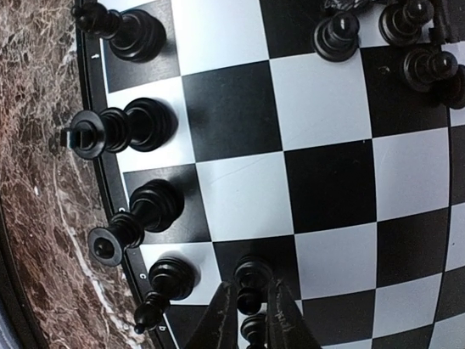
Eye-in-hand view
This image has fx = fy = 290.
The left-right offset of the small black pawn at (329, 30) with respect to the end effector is 2.2 centimetres right.
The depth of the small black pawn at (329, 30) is 7.6 centimetres.
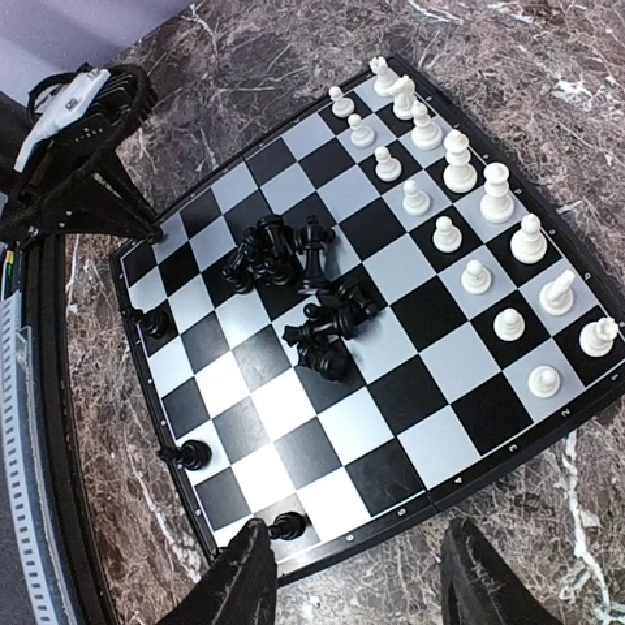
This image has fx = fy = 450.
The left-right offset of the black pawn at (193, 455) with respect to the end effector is 9.8 centimetres left.
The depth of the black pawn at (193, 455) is 24.6 centimetres.
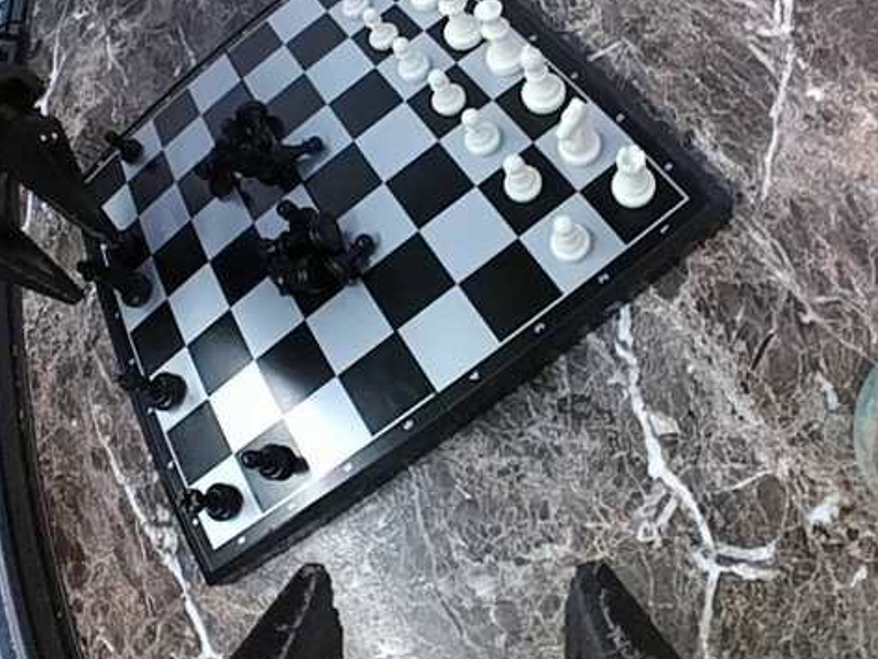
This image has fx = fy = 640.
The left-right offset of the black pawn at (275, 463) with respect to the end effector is 7.5 centimetres left.
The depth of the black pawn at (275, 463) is 25.4 centimetres.
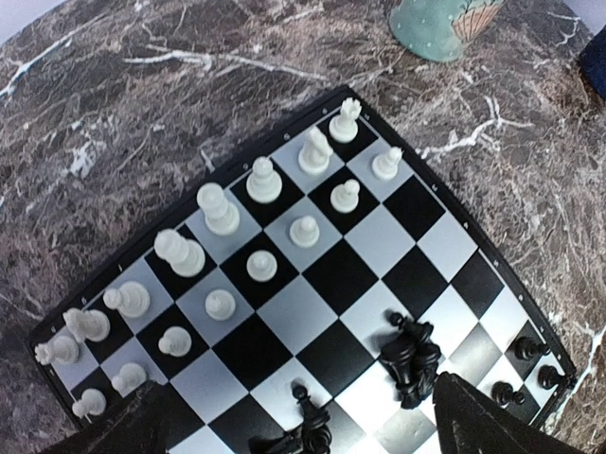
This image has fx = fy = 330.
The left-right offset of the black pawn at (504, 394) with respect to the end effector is 12.8 centimetres right.
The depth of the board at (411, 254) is 18.0 centimetres.
